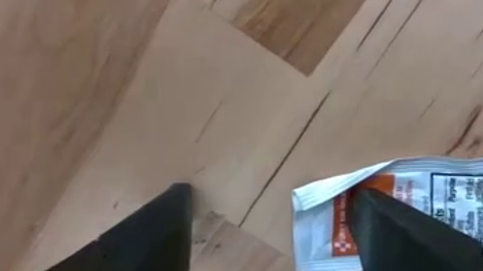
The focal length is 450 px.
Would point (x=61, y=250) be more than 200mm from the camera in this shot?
No.
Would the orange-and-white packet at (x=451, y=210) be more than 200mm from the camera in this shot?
No.
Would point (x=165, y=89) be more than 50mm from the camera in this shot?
Yes.
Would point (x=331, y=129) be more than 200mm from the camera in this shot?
No.
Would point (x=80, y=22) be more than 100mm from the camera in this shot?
No.
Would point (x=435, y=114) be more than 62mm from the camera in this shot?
Yes.
